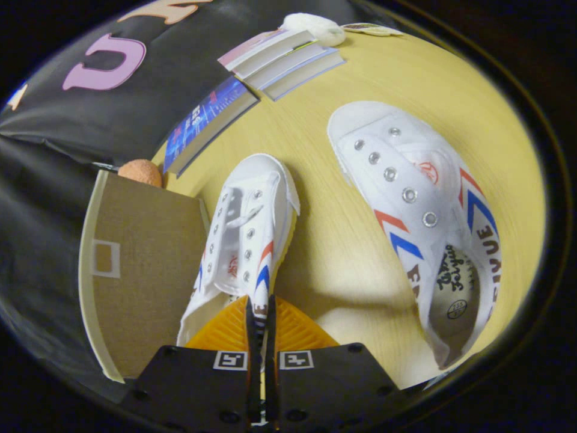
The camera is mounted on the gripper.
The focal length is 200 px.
> Estimate how far from the lens the counter at pixel (x=329, y=240) is.
18.1 cm
> what is distance of the box at pixel (x=143, y=270) to the camera
14.4 cm
> Measure how far the box at pixel (x=143, y=270) and the counter at pixel (x=329, y=240) are from each other.
18.2 cm
> Measure the spot at pixel (x=169, y=246) to the spot at pixel (x=175, y=255), straight line.
1.5 cm
> Next, the distance between the spot at pixel (x=212, y=358) and the spot at pixel (x=204, y=216).
25.6 cm
> Tell me how far into the scene the spot at pixel (x=212, y=358) sits, measured from the camera.
5.4 cm
> Which sits in front relative to the camera, the spot at pixel (x=263, y=132) or the spot at pixel (x=175, y=255)?
the spot at pixel (x=175, y=255)
> From this vantage point, how far off is the spot at pixel (x=353, y=251)?
16.6 cm
